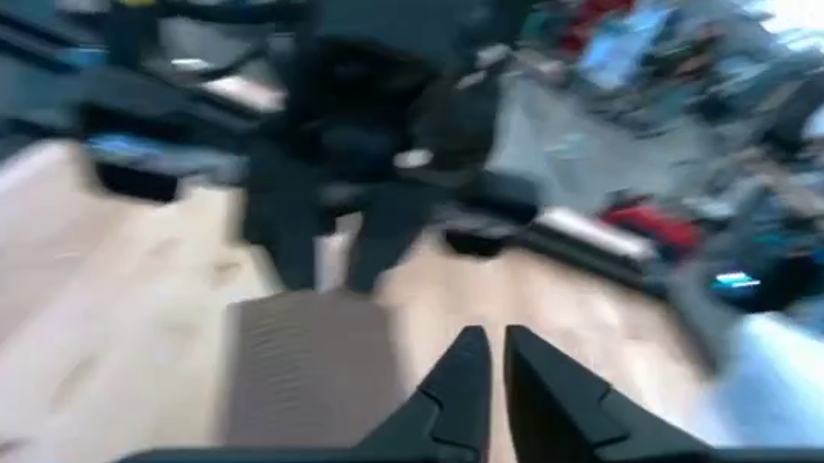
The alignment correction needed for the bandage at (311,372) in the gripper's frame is five centimetres to the left and three centimetres down.
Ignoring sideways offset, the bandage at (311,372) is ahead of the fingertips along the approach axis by four centimetres.
